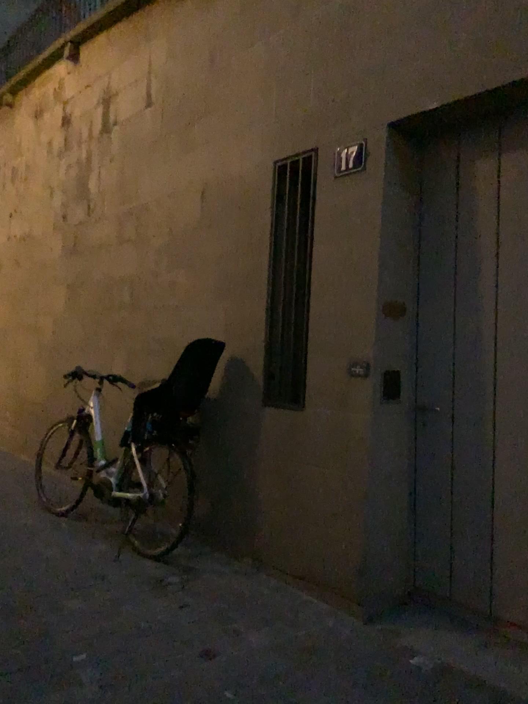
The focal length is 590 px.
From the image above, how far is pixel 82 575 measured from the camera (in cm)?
318

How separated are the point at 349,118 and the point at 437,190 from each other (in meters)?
0.59

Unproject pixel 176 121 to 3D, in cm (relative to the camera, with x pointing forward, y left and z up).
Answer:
(422, 63, 161)

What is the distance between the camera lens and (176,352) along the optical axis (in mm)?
4102

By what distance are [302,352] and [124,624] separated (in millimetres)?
1576

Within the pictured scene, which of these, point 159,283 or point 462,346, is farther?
point 159,283

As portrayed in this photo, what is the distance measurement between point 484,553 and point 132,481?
211 cm

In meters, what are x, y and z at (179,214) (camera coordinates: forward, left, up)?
(4.11, 0.59, 0.91)

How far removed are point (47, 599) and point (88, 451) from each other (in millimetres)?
1258

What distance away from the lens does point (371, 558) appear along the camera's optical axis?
2.86 metres

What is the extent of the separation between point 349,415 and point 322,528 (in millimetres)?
602

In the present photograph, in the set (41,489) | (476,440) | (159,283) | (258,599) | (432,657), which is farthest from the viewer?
(41,489)

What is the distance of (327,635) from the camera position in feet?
8.52

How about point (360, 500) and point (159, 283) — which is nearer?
point (360, 500)

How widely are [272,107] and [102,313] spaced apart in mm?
2319

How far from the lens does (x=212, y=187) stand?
12.6ft

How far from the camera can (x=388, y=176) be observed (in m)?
2.90

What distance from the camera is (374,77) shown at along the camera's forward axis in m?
2.87

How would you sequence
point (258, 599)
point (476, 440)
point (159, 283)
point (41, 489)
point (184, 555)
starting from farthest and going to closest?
point (41, 489) > point (159, 283) > point (184, 555) > point (258, 599) > point (476, 440)

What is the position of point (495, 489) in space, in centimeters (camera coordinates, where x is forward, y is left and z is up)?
(262, -104, -65)

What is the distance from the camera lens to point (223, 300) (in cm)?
369

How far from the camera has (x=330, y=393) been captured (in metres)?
2.97

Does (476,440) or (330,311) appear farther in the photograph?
(330,311)
